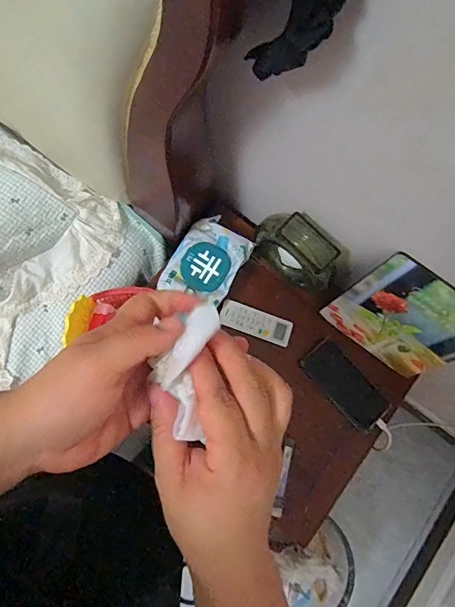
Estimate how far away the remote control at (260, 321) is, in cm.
79.4
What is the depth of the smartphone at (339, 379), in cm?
78.9
